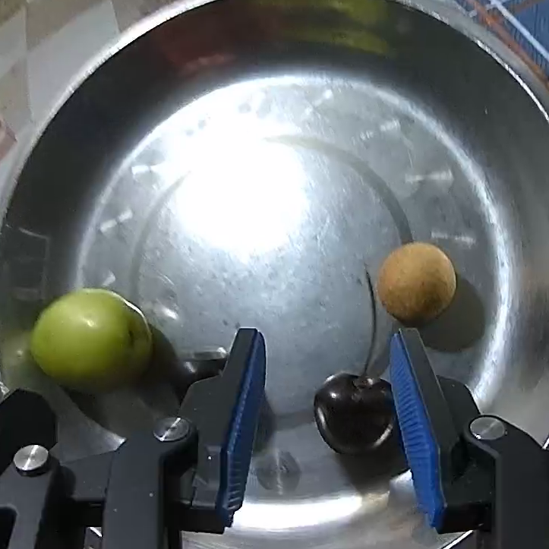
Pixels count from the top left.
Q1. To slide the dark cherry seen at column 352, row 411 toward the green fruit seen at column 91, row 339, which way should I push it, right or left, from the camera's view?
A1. left

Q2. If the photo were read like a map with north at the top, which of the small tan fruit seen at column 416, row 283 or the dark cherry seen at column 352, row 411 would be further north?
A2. the small tan fruit

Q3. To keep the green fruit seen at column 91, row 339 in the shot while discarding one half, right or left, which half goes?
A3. right

